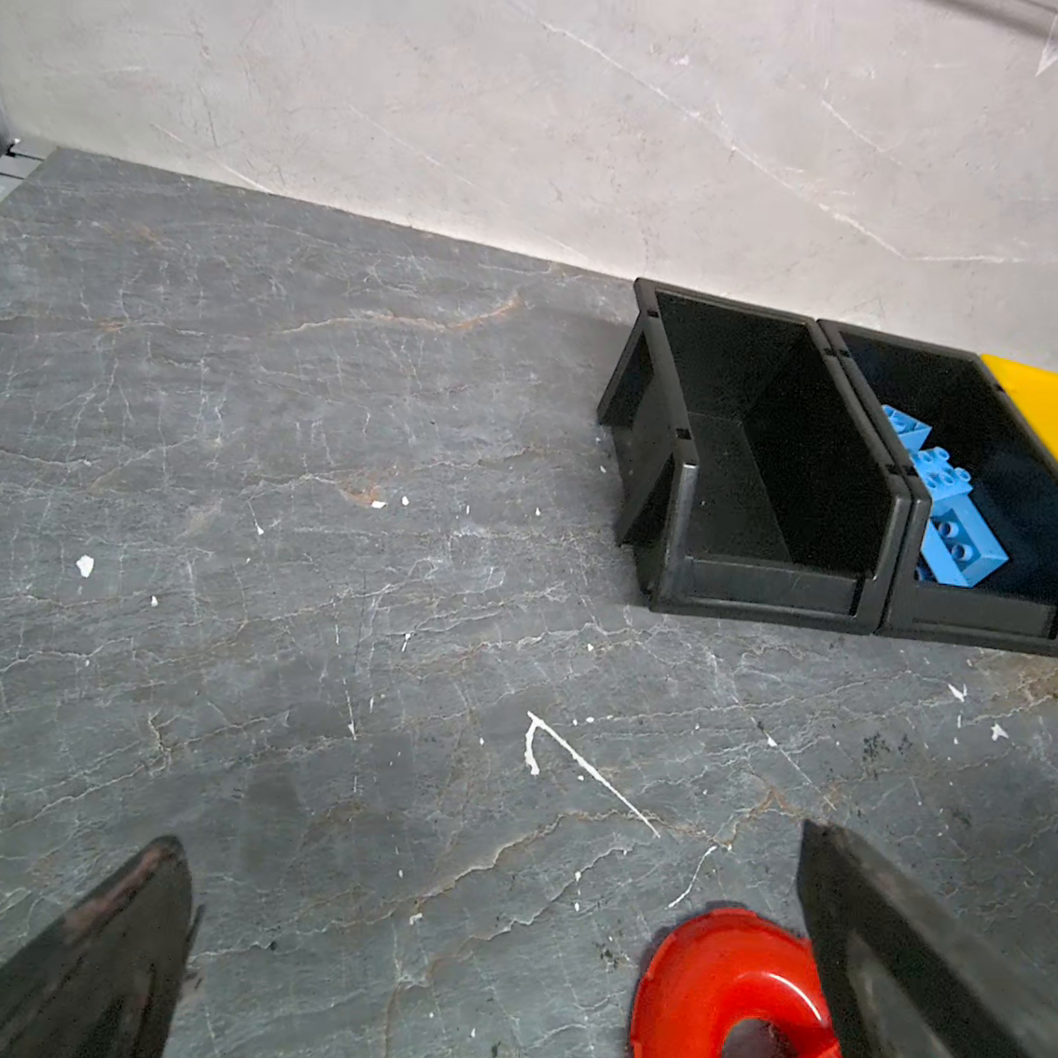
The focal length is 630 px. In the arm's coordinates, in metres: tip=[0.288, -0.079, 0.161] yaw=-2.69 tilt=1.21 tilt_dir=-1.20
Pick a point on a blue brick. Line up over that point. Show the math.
Blue brick: at (963, 549)
Where the gripper would land: (400, 1020)
Offset right in the image ≈ 0.303 m
Offset up in the image ≈ 0.208 m
Image right, in the arm's axes = (cos(yaw), sin(yaw)) = (cos(-2.69), sin(-2.69)) = (-0.900, -0.436)
Image up, in the arm's axes = (-sin(yaw), cos(yaw)) = (0.436, -0.900)
Move = offset right × image right + offset up × image up = 0.303 × (-0.900, -0.436) + 0.208 × (0.436, -0.900) = (-0.182, -0.319) m
Target = tip + move = (0.288, -0.079) + (-0.182, -0.319) = (0.106, -0.398) m
Distance to move = √((-0.182)² + (-0.319)²) = 0.367 m
Lined up before the move (within 0.02 m)? 0.367 ≥ 0.02, so no
